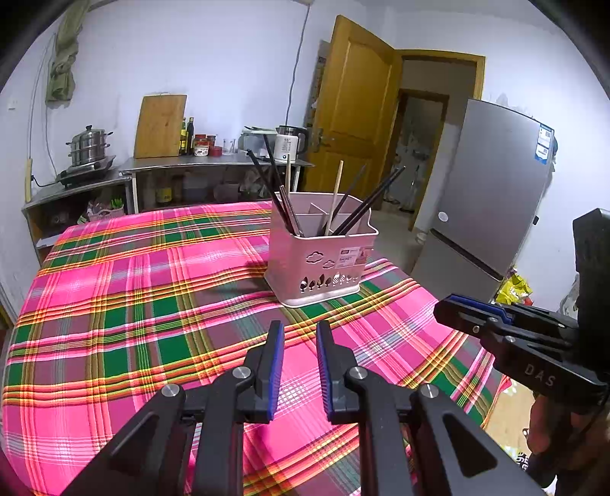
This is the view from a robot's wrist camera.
- Pick the farther one: the point at x=177, y=359 or the point at x=303, y=221.
- the point at x=303, y=221
- Find a grey fridge and give the pixel. Answer "not visible" if you can't see it.
- x=492, y=198
- How far does the camera sit from the table at x=114, y=305? Answer "not visible" if you can't see it.
- approx. 0.256 metres
- So how far is the point at x=368, y=103 from the point at x=248, y=145?
- approx. 1.011 metres
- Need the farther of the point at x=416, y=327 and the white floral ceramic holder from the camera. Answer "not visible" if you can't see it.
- not visible
- Does this frame include the pink utensil basket? True or false?
- true
